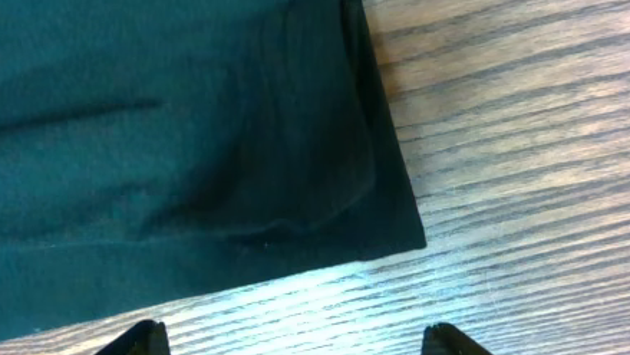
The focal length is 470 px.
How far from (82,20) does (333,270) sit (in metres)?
0.106

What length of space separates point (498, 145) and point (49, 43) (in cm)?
13.1

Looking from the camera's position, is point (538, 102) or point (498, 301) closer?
point (538, 102)

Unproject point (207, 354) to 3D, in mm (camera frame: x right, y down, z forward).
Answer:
(-40, 65, 171)

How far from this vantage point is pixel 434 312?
0.520 feet

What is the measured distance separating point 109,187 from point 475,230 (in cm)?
11.5

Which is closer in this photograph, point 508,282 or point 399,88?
point 399,88

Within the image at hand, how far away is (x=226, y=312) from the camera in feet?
0.535

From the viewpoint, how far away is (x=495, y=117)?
132mm

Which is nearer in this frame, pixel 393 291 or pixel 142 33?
pixel 142 33

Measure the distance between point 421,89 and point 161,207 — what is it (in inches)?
3.40

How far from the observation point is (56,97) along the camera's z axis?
13.4 centimetres

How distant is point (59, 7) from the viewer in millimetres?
125

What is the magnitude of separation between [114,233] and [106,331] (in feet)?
0.149

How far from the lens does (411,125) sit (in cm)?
13.4

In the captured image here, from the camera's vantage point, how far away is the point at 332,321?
0.531 feet

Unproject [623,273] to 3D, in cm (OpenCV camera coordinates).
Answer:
(9.6, 3.0, 14.9)

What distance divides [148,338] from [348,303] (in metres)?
0.087

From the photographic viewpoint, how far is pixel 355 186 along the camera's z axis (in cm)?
13.9

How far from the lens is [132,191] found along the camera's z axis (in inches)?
5.66

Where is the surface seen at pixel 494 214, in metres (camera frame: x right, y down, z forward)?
(0.054, 0.011, 0.144)
